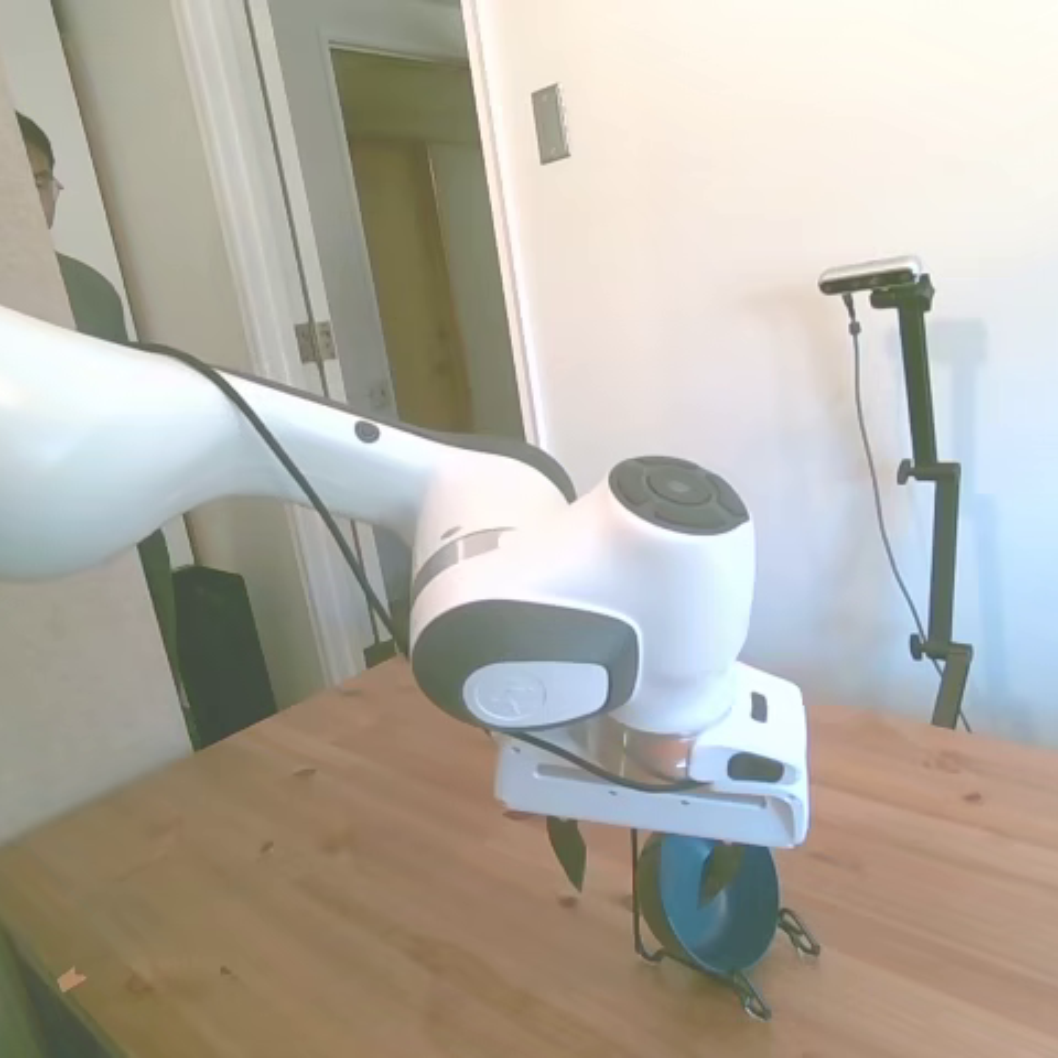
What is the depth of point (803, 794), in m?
0.495
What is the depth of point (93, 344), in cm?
35.9
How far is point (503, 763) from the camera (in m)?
0.532
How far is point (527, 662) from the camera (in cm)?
39.7
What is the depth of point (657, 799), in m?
0.528
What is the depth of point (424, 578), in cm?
43.2
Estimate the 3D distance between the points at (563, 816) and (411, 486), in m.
0.242
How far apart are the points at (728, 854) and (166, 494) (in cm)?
40.0
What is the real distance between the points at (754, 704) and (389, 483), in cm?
24.3
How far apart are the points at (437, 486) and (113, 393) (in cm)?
17.6
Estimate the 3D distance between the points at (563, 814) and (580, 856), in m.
0.053
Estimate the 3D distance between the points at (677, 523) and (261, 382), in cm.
23.0
